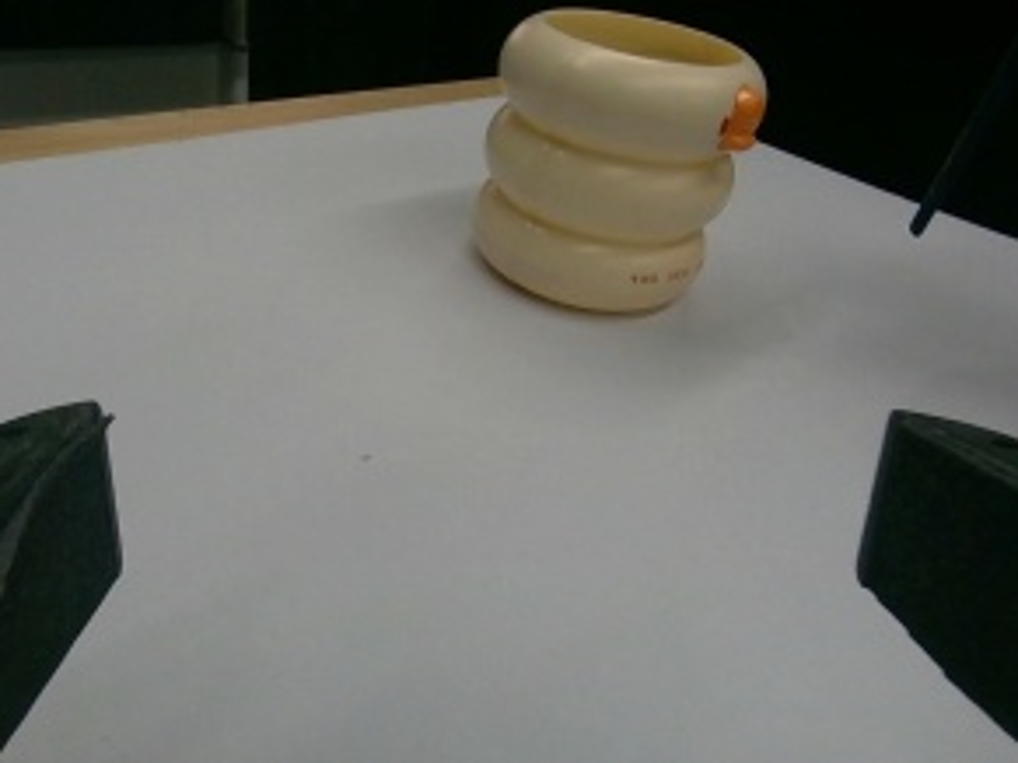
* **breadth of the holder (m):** 0.097
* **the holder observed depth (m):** 0.281
